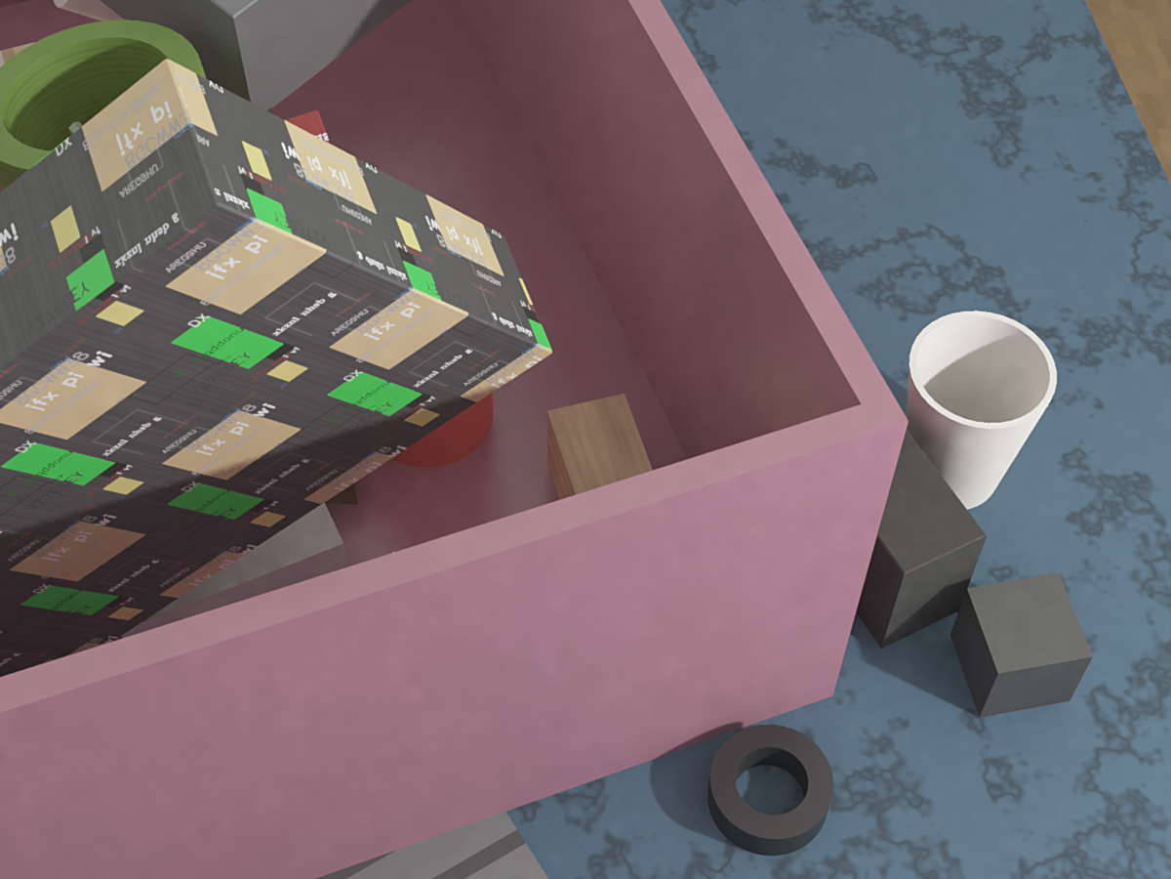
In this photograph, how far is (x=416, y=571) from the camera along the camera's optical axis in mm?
620

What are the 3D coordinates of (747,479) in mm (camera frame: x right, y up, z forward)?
(58, -14, 649)

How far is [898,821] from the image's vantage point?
80.5cm

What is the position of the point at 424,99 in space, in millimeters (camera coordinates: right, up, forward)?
(-93, 196, 1049)

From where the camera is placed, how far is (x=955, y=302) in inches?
38.32

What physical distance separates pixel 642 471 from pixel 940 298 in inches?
8.85

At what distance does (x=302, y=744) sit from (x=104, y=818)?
0.077m

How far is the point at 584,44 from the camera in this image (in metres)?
0.867

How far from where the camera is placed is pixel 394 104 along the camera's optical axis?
104.6 cm

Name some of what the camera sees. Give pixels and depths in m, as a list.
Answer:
- block [1020,645]: 0.807 m
- box [216,349]: 0.632 m

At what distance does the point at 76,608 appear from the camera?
0.774 metres

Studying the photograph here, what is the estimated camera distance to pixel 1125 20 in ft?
6.866

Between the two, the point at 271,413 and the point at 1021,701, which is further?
the point at 1021,701

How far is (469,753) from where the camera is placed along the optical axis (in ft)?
2.441

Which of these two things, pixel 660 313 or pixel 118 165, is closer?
pixel 118 165

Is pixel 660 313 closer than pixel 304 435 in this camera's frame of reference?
No

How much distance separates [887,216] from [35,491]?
0.519 metres

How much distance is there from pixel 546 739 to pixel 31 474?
239mm
